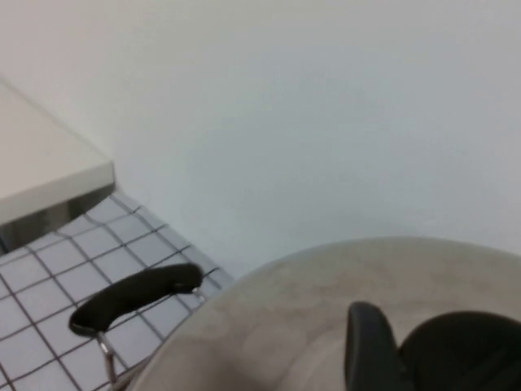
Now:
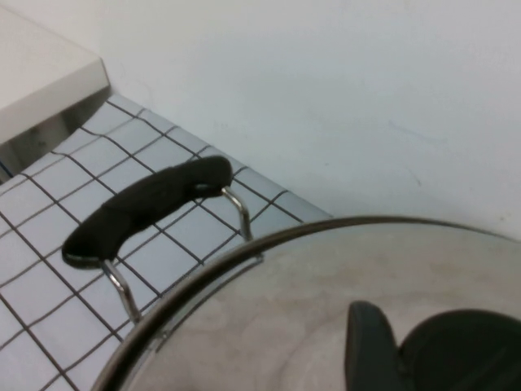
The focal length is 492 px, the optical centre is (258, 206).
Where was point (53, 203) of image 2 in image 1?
[49, 277]
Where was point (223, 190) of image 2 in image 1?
[194, 289]
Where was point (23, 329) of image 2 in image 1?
[7, 383]
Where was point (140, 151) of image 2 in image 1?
[131, 241]
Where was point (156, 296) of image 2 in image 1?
[126, 370]
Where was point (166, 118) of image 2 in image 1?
[158, 216]
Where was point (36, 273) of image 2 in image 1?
[25, 336]
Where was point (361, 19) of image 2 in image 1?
[313, 176]
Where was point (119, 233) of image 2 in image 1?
[113, 311]
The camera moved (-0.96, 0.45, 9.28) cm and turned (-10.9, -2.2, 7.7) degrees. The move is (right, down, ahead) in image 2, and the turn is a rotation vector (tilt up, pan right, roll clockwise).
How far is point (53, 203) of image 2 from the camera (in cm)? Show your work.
Same point in image 1: (49, 277)
Lens distortion: small
Without the rotation = (49, 277) rotated by (10.9, 2.2, -7.7) degrees = (79, 208)
Parallax in x = 79 - 53 = 26 px
Pixels from centre = 79 - 258 = -179 px
Depth = (focal length * move right - pixels from centre * move ahead) / parallax = (492 * (-0.96) - (-179) * 9.28) / 26 = (-472.32 - (-1661.12)) / 26 = 1188.8 / 26 = 45.7 cm
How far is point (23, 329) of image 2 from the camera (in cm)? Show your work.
Same point in image 1: (7, 383)
Lens distortion: small
Without the rotation = (7, 383) rotated by (10.9, 2.2, -7.7) degrees = (61, 309)
Parallax in x = 61 - 23 = 38 px
Pixels from centre = 61 - 258 = -197 px
Depth = (focal length * move right - pixels from centre * move ahead) / parallax = (492 * (-0.96) - (-197) * 9.28) / 38 = (-472.32 - (-1828.16)) / 38 = 1355.84 / 38 = 35.7 cm
